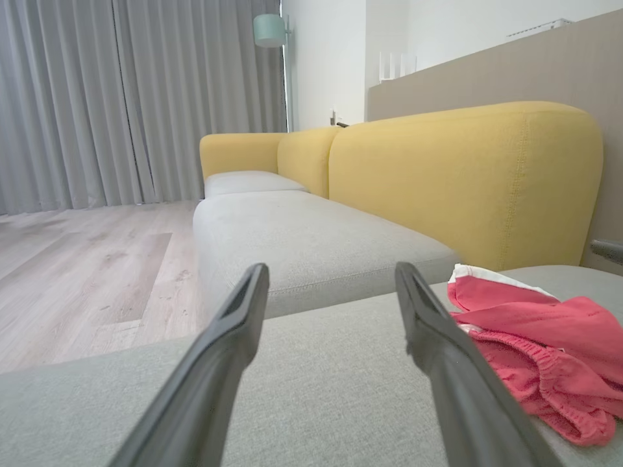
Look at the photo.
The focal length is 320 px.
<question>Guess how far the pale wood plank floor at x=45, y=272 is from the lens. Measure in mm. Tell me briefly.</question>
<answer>Around 1597 millimeters.</answer>
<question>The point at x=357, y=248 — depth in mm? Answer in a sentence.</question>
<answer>The camera is 707 millimeters from the point at x=357, y=248.</answer>
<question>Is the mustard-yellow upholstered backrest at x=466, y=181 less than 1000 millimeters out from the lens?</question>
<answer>yes</answer>
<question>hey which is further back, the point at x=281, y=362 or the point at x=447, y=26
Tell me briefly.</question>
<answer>Farther: the point at x=447, y=26</answer>
